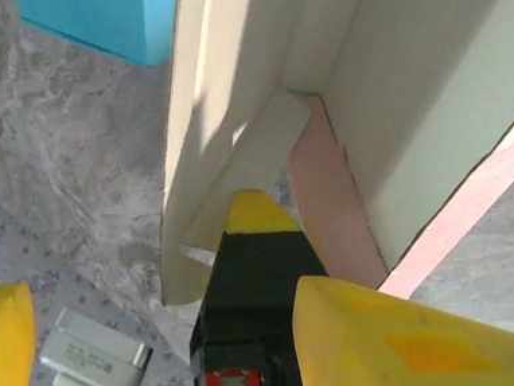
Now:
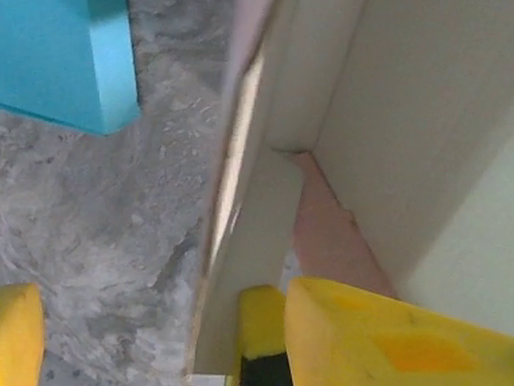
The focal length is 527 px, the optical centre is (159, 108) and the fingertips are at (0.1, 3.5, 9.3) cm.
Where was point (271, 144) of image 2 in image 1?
[286, 86]
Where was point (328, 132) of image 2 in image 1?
[338, 76]
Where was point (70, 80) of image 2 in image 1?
[121, 13]
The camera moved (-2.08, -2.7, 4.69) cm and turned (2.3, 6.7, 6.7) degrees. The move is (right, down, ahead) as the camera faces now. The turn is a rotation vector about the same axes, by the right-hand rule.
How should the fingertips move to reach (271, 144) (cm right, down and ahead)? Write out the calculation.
In image 1: (286, 86)
Lens distortion: small
With the camera's turn undone = (286, 86) rotated by (-2.3, -6.7, -6.7) degrees = (220, 97)
Shift in x = 220 - 271 = -51 px
Pixels from centre = 220 - 159 = 61 px
Depth = (focal length * move right - pixels from centre * move ahead) / shift = (527 * (-2.08) - 61 * 4.69) / (-51) = (-1096.16 - 286.09) / (-51) = -1382.25 / (-51) = 27.1 cm
Right of the camera = (x - centre x) * depth / focal length = (271 - 159) * 27.1 / 527 = 5.8 cm
Down from the camera = (y - centre y) * depth / focal length = (144 - 108) * 27.1 / 527 = 1.9 cm
From the fingertips = (right, down, depth) - fingertips = (5.8, 1.9, 27.1) - (0.1, 3.5, 9.3) = (5.7, -1.6, 17.8) cm
Would closing now pinch that exact spot? no
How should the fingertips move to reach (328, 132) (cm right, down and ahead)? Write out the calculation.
In image 1: (338, 76)
Lens distortion: small
With the camera's turn undone = (338, 76) rotated by (-2.3, -6.7, -6.7) degrees = (268, 81)
Shift in x = 268 - 328 = -60 px
Pixels from centre = 268 - 159 = 109 px
Depth = (focal length * move right - pixels from centre * move ahead) / shift = (527 * (-2.08) - 109 * 4.69) / (-60) = (-1096.16 - 511.21) / (-60) = -1607.37 / (-60) = 26.8 cm
Right of the camera = (x - centre x) * depth / focal length = (328 - 159) * 26.8 / 527 = 8.6 cm
Down from the camera = (y - centre y) * depth / focal length = (132 - 108) * 26.8 / 527 = 1.2 cm
From the fingertips = (right, down, depth) - fingertips = (8.6, 1.2, 26.8) - (0.1, 3.5, 9.3) = (8.5, -2.3, 17.5) cm
Would closing now pinch that exact spot? no
